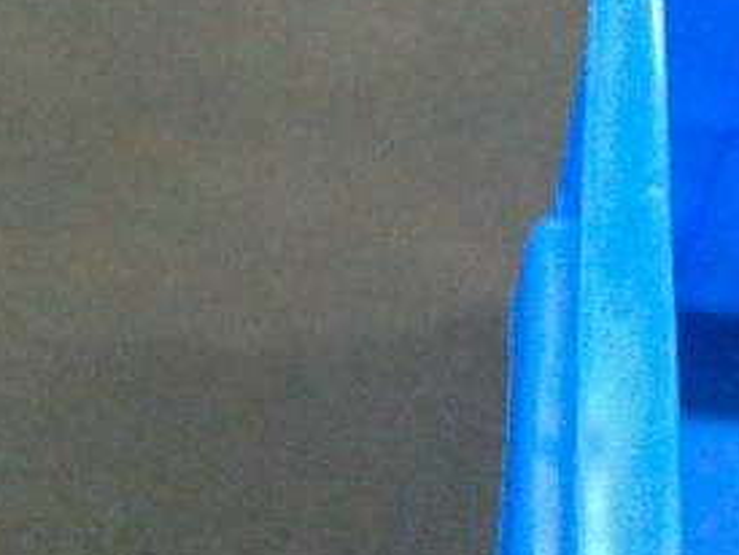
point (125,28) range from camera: 50.1 centimeters
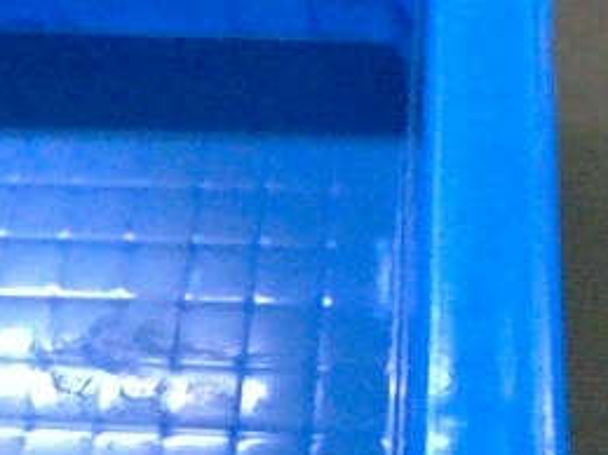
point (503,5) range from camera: 14.0 centimeters
